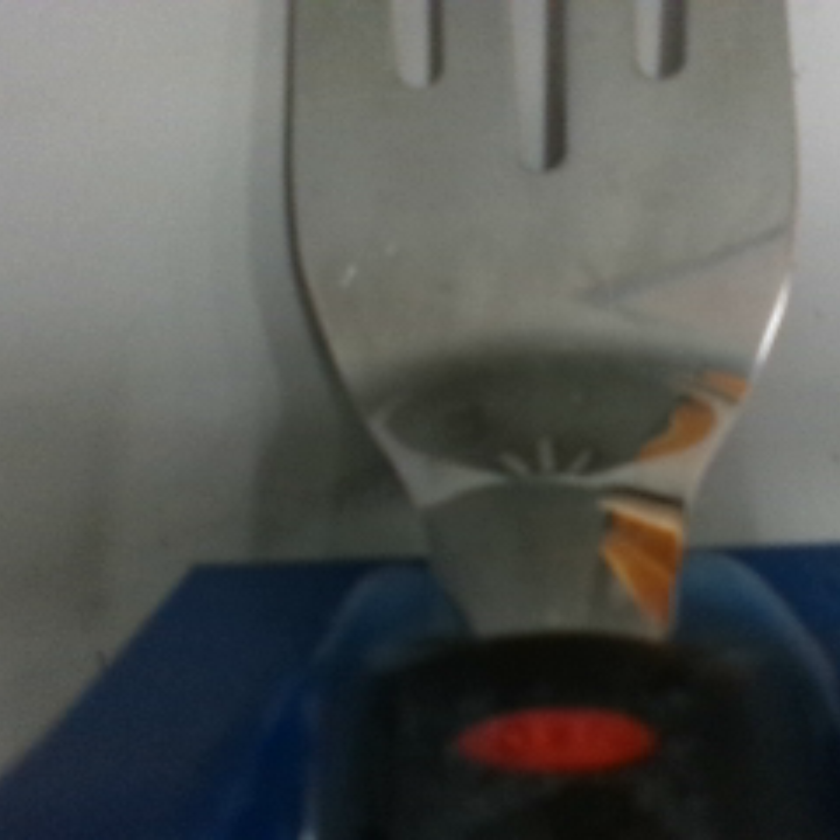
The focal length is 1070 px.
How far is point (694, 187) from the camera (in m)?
0.087
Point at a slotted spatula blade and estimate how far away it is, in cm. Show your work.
Position in the image: (537, 246)
Endpoints: (316, 320), (782, 320)
Size in pixels = 782 - 316 = 466 px
Real size ≈ 3.7 cm
Distance = focal length * real size / size in pixels = 1070 * 3.7 / 466 = 8.5 cm
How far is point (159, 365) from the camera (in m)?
0.090
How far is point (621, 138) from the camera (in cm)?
8.8
